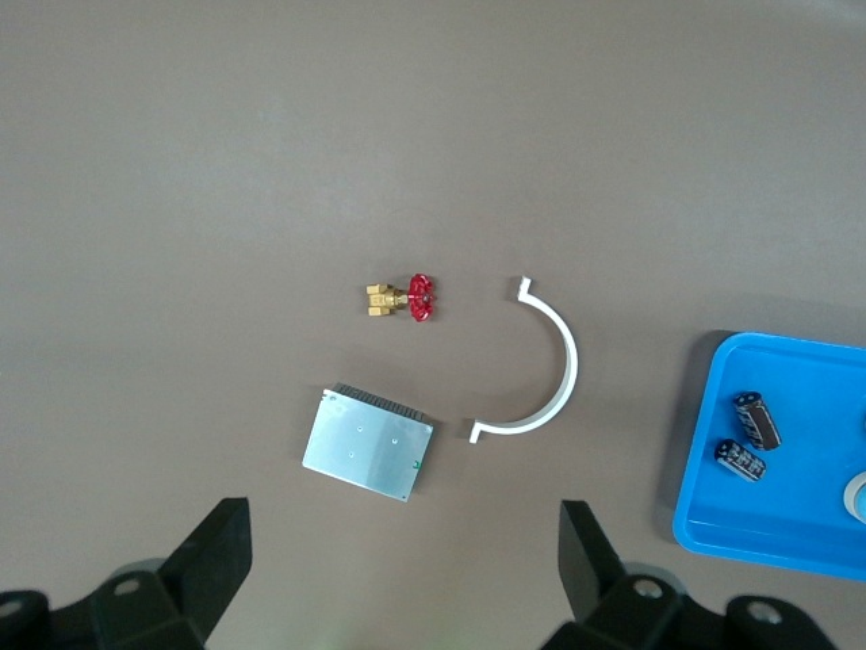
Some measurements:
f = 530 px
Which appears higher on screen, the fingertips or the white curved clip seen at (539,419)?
In the photo, the white curved clip seen at (539,419) appears higher than the fingertips.
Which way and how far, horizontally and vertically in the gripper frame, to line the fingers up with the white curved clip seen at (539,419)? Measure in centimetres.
It's 12.5 cm to the right and 7.5 cm down.
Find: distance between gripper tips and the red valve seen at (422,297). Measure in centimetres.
approx 41.1 cm
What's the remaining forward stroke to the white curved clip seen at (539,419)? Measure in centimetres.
Estimated 42.4 cm.
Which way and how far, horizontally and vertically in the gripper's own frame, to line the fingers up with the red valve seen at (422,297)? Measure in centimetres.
Aligning the claw with the red valve seen at (422,297) in the end effector's frame takes 0.6 cm to the left and 6.3 cm up.
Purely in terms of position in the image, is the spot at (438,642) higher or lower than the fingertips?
The spot at (438,642) is lower in the image.
